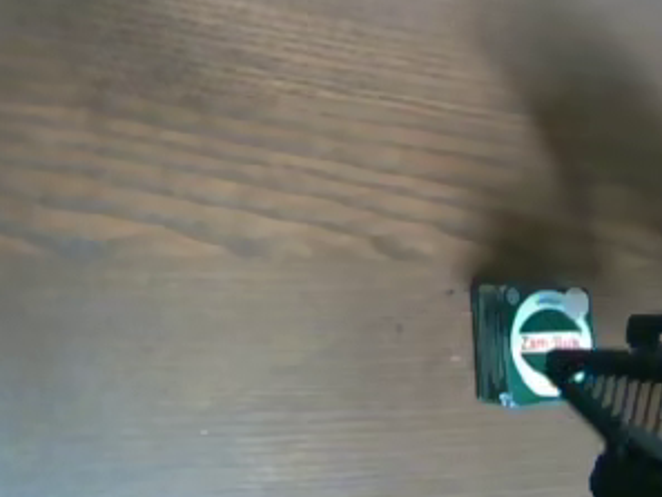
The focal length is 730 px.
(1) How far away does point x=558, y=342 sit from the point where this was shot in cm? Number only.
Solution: 40.5
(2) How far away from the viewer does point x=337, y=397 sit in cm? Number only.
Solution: 37.1
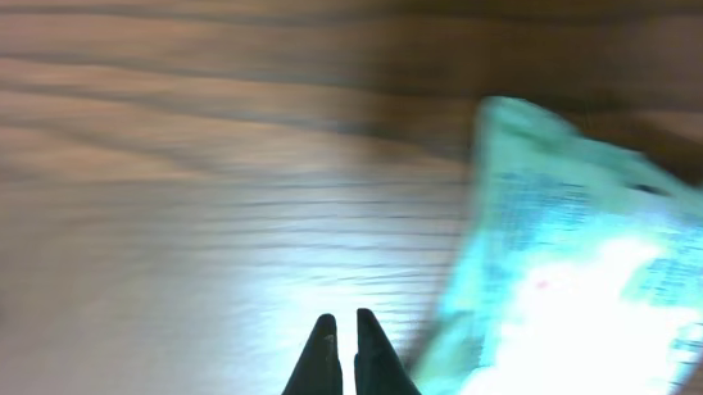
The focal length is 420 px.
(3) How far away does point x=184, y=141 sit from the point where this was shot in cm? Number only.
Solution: 14.6
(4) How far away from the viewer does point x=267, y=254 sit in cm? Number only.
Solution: 15.3
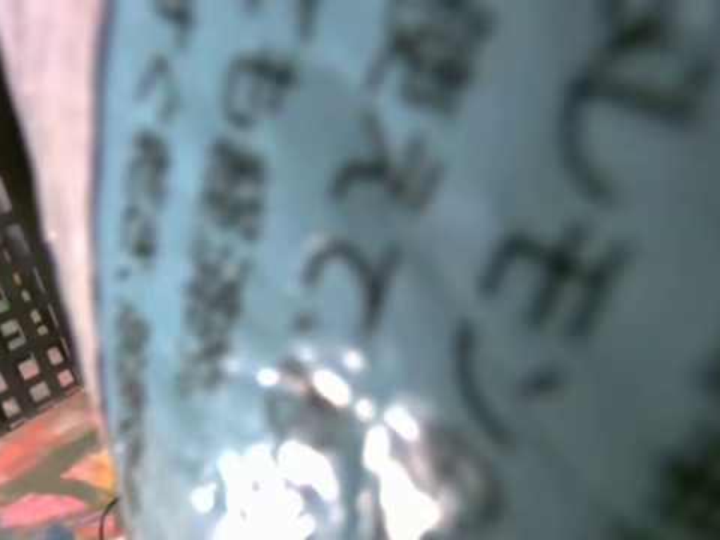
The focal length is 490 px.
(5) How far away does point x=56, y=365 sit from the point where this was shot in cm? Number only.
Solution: 39.5
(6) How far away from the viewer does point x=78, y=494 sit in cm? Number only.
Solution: 109.2
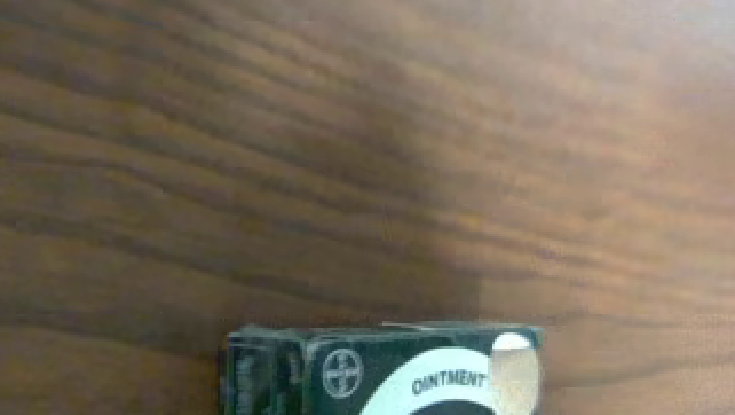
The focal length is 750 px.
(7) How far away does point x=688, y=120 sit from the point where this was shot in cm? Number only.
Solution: 25.6
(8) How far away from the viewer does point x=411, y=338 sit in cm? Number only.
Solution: 12.4
